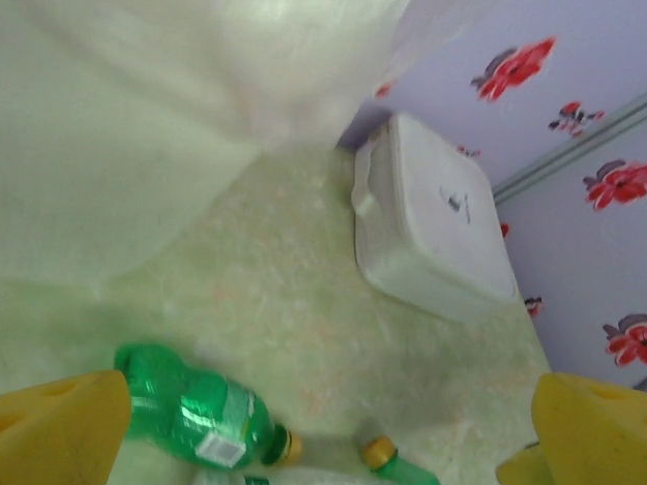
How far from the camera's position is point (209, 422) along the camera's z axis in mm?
265

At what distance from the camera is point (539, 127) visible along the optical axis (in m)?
0.722

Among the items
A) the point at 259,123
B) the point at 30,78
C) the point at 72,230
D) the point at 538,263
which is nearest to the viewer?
the point at 30,78

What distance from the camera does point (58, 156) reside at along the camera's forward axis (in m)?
0.169

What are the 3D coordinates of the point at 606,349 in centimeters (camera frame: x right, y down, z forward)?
(49.3, 18.6, 70.1)

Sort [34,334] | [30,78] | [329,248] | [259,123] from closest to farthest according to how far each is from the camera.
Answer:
[30,78] < [259,123] < [34,334] < [329,248]

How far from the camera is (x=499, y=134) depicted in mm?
719

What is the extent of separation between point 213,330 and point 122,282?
0.086 m

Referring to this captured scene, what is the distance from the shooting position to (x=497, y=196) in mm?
884

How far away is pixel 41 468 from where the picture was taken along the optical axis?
0.217 feet

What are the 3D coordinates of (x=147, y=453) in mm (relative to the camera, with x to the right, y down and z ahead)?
(-125, 150, 288)

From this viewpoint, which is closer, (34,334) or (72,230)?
(72,230)

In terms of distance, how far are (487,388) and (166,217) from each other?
1.657ft

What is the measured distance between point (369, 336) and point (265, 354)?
0.141 m

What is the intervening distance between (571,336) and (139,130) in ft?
2.696

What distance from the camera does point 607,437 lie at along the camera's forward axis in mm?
71

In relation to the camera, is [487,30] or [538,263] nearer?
[487,30]

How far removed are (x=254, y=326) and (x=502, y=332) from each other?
1.494ft

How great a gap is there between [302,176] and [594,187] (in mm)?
580

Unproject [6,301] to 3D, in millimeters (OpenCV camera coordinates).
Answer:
(-219, 41, 279)

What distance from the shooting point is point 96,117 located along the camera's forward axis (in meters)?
0.149

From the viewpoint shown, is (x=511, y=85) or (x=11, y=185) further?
(x=511, y=85)

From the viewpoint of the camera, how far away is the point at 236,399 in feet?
0.935
